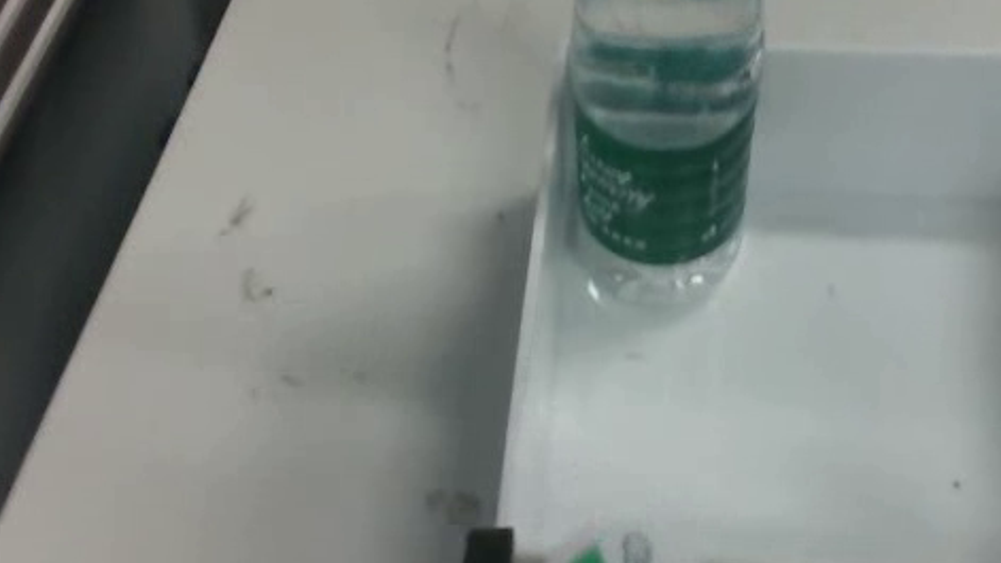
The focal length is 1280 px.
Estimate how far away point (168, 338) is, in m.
0.487
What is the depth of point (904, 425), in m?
0.453
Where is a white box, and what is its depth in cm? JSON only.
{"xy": [968, 360], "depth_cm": 46.6}
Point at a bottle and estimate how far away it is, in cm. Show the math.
Position in the image: (666, 49)
Endpoints: (568, 65), (759, 65)
Size in pixels = 759 − 568 = 191 px
Actual size ≈ 5.9 cm
Depth = focal length × actual size / size in pixels = 1280 × 5.9 / 191 = 39.5 cm
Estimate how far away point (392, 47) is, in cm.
56.6
